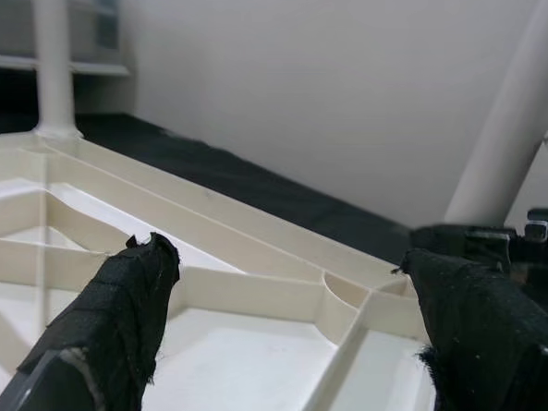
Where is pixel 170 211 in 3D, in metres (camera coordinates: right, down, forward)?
(-0.096, 0.005, 0.348)

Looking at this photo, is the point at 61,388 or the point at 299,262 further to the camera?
the point at 299,262

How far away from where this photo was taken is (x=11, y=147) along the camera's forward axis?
415mm

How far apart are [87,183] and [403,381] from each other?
353 millimetres

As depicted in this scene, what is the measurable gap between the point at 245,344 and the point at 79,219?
175 millimetres

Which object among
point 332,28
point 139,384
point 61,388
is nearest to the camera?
point 61,388

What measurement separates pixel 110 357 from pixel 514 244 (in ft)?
0.329

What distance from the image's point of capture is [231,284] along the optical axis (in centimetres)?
26.5

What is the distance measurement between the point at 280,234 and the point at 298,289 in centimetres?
8.1

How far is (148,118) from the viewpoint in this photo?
0.779 meters

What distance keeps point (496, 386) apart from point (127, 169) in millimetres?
422

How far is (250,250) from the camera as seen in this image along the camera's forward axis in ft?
1.022

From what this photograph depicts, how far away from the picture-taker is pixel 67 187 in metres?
0.401

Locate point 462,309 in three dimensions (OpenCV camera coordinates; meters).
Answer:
(0.039, 0.022, 0.078)

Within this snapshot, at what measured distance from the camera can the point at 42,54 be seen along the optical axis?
0.432 metres

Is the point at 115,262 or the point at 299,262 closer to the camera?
the point at 115,262

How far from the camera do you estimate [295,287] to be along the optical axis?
0.866 feet

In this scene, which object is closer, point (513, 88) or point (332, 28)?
point (513, 88)

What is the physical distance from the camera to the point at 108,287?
0.069 meters

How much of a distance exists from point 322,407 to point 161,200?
23.0cm

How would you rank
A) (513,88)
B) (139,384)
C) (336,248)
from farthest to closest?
(336,248) → (513,88) → (139,384)

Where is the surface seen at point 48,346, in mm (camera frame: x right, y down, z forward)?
(-34, 21, 55)

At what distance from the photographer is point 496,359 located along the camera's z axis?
0.216 ft
